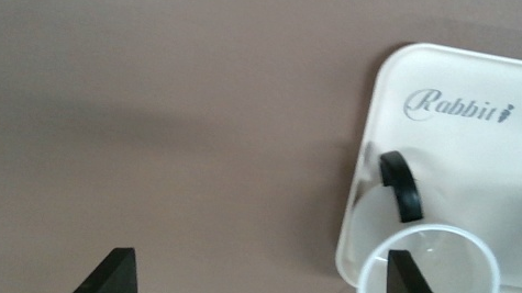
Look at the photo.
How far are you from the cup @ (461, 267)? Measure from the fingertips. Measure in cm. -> About 22.4cm
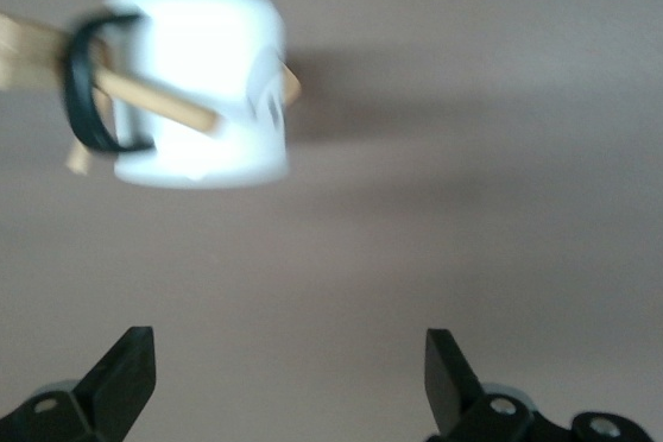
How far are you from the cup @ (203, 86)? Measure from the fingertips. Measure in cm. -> About 12.5cm
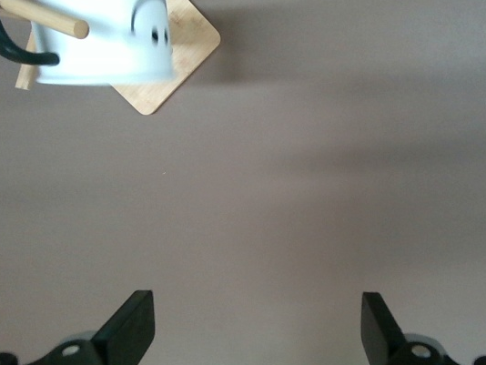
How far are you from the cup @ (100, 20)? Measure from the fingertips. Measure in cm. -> About 19.6cm
